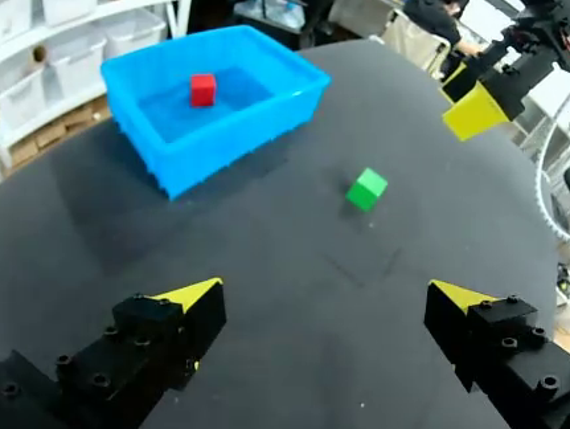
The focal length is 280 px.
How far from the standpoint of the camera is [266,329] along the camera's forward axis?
210mm

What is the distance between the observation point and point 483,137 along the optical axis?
53.0 centimetres

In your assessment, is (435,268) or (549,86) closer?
(435,268)

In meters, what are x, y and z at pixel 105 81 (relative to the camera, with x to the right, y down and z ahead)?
(-0.191, -0.125, 0.219)

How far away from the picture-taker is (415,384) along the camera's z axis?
0.670ft

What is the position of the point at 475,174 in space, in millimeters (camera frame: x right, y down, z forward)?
(346, -66, 420)

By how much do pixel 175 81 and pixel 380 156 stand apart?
30.0cm

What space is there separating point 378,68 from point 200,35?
0.431 metres

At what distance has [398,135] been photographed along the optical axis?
1.345 ft

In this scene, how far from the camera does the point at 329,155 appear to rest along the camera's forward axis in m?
0.338

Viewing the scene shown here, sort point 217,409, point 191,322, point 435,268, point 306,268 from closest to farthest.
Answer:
point 191,322 < point 217,409 < point 306,268 < point 435,268

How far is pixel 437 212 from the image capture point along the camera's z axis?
0.334 metres

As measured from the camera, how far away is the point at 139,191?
0.244 m

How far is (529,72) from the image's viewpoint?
0.293 ft

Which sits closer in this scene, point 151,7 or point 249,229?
point 249,229

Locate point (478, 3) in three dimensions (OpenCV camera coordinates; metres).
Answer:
(1.849, -2.060, 1.652)

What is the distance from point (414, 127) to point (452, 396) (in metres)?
0.425

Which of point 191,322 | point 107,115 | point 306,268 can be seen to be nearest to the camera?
point 191,322

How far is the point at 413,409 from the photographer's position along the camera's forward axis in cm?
18.9

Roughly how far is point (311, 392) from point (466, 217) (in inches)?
12.59

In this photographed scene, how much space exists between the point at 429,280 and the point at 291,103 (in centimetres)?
24.8

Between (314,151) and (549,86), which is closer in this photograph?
(314,151)

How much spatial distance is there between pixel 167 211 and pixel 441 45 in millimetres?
1832
